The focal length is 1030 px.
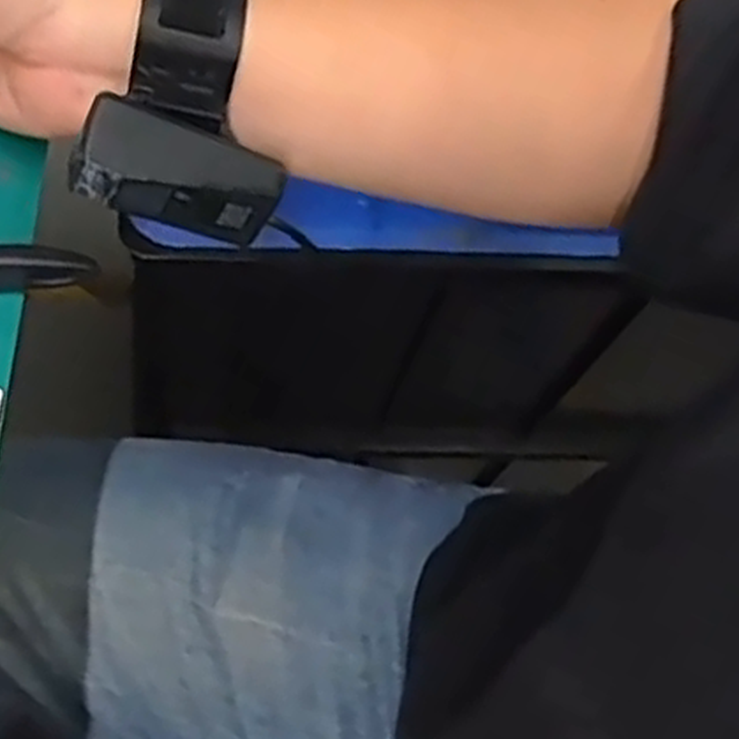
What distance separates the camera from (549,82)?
1.223ft

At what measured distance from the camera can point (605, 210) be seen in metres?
0.39

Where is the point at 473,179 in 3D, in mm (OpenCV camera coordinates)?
(35, -67, 392)

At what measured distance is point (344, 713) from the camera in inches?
18.83

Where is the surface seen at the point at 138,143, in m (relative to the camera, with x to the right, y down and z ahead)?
(-0.076, -0.072, 0.334)

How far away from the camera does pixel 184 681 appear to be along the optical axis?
20.30 inches

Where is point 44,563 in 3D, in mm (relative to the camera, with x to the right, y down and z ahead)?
(-175, 105, 528)

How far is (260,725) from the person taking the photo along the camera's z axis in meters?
0.49

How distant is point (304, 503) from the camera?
21.03 inches

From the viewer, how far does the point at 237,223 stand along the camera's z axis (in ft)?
1.18

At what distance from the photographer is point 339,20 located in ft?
1.21

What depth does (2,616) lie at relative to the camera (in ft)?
1.75
